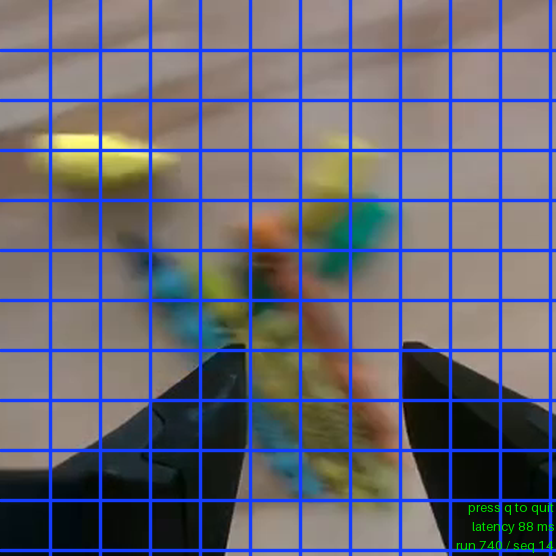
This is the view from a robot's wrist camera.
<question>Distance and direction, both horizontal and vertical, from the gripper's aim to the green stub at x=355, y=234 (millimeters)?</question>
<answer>Right 9 millimeters, up 23 millimeters</answer>
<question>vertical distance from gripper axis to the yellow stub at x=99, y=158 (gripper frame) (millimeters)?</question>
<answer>Up 44 millimeters</answer>
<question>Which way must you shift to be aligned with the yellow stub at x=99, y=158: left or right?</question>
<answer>Left</answer>
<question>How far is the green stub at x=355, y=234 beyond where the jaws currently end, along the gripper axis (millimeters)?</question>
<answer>Roughly 30 millimeters</answer>
